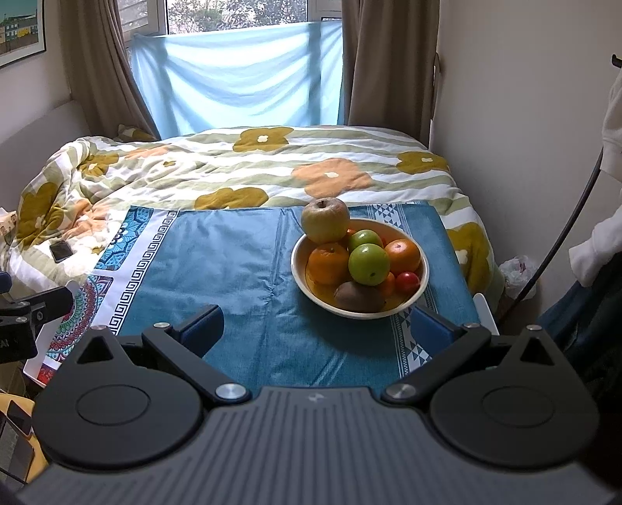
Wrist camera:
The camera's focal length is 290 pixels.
With pixel rows counted downward from the top edge, which has the smaller row number, the yellow-green apple at 325,220 or the kiwi at 360,297?
the yellow-green apple
If this photo were placed immediately to the left of another photo, would the small red fruit at 407,282 be closer to the join than to this photo's outer edge?
yes
